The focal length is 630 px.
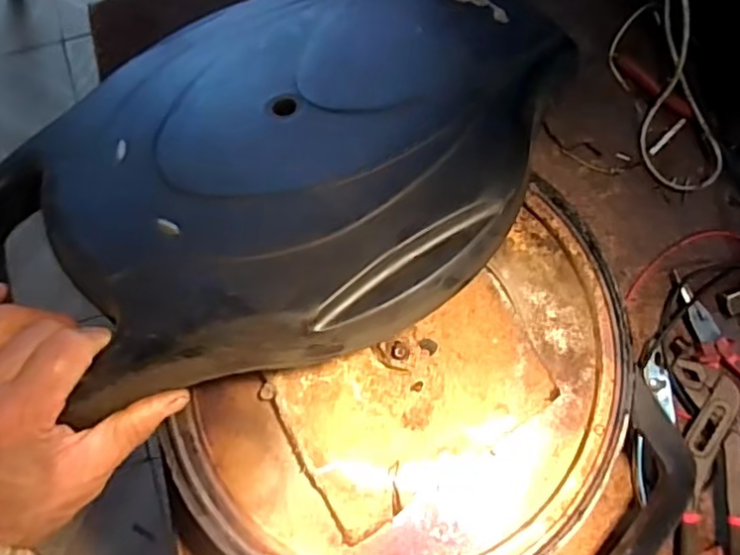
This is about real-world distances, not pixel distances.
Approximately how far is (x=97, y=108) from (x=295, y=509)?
292 millimetres

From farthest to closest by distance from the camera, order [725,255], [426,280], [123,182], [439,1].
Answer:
[725,255]
[439,1]
[123,182]
[426,280]

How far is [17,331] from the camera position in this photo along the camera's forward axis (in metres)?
0.356

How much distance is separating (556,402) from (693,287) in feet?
0.567

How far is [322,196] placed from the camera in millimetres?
377

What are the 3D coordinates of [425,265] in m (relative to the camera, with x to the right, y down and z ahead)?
(0.032, -0.008, 0.356)

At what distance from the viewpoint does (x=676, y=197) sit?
0.501 metres

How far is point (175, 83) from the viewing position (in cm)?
44.2

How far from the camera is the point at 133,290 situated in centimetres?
35.9

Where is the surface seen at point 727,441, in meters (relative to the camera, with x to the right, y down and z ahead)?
(0.273, 0.125, 0.467)

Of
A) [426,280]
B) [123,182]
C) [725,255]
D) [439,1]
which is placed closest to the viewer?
[426,280]

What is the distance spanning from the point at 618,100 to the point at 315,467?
0.371 m

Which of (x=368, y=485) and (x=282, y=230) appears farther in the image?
(x=368, y=485)

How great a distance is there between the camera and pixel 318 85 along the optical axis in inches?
16.35

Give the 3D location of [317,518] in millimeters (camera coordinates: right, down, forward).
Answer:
(-30, 149, 422)

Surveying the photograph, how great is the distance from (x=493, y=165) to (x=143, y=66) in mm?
265

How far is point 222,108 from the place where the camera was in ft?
1.380

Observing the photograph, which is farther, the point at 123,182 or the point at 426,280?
the point at 123,182

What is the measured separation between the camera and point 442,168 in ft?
1.217

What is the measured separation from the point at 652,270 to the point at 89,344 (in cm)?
40.3

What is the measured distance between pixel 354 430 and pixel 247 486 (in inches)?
2.98

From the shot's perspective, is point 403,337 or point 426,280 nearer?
point 426,280

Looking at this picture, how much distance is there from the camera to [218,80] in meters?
0.437
